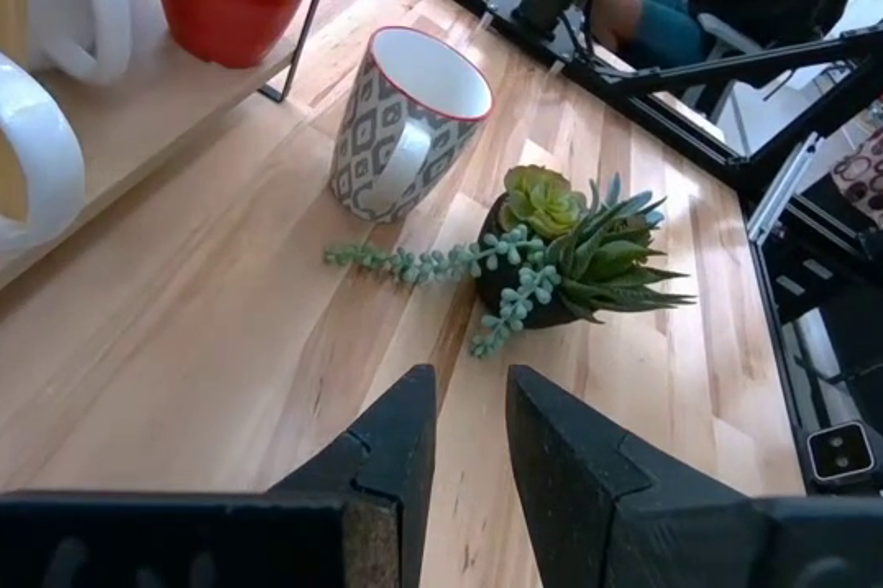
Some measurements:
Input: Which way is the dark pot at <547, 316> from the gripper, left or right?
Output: right
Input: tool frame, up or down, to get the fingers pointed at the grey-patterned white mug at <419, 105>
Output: up
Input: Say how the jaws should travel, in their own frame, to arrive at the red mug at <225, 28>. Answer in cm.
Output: 13.0 to the left, 9.8 up, 24.7 forward
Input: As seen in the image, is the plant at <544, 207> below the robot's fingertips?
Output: No.
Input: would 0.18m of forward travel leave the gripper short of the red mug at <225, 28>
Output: Yes.
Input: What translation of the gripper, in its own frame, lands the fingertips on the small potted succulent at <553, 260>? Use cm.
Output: 6.5 to the right, 3.3 down, 21.4 forward
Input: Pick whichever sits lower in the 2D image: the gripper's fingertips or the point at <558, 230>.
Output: The gripper's fingertips.
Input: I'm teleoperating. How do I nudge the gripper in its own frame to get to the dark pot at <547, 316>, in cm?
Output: 6.4 to the right, 7.1 down, 21.6 forward
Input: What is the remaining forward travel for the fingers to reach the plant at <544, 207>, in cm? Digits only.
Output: 24.5
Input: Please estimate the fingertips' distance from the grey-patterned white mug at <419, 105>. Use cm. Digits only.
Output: 22.0
